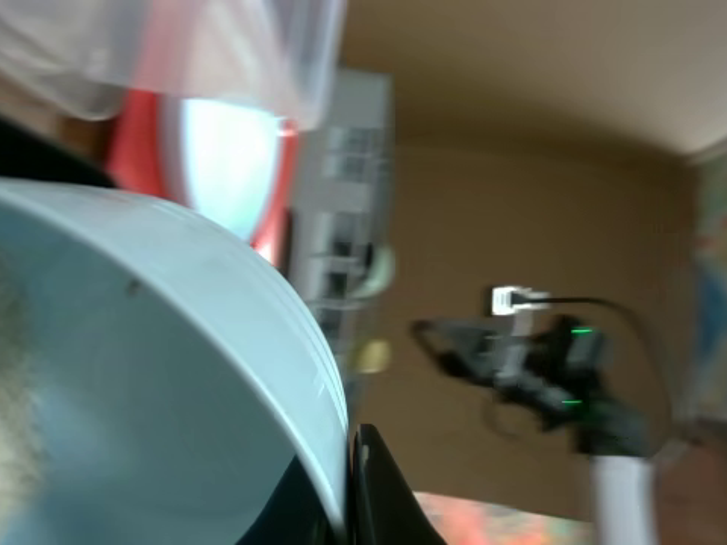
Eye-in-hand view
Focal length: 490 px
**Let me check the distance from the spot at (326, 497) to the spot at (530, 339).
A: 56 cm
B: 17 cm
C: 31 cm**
A

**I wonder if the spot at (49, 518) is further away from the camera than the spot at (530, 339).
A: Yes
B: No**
B

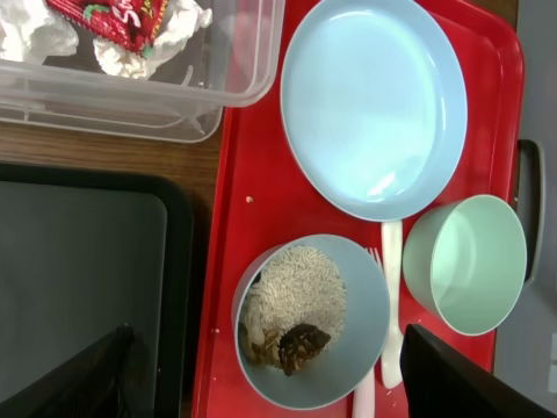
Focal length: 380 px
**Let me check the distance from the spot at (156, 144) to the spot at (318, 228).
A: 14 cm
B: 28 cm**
A

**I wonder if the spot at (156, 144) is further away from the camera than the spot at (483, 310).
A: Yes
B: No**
B

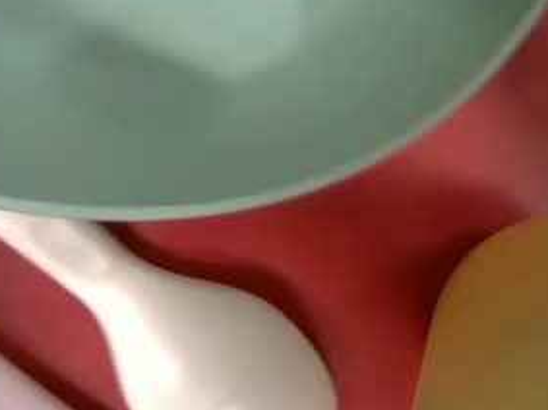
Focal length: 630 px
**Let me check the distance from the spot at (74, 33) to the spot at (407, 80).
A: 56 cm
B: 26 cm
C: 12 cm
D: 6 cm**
D

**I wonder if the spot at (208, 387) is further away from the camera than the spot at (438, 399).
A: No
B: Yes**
B

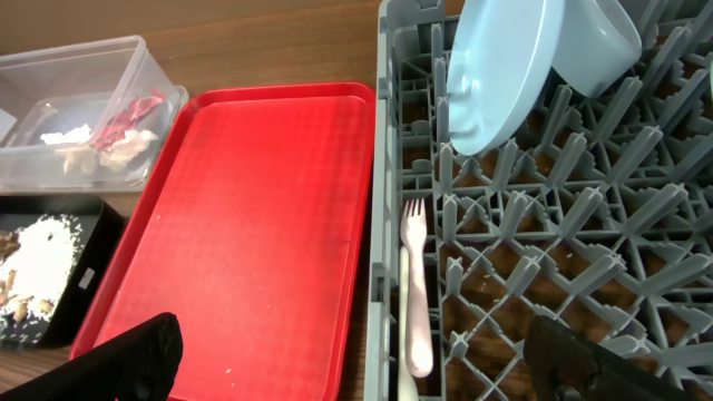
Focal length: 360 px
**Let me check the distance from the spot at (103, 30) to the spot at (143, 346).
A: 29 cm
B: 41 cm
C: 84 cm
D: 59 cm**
C

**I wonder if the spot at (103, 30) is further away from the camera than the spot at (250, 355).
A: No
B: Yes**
B

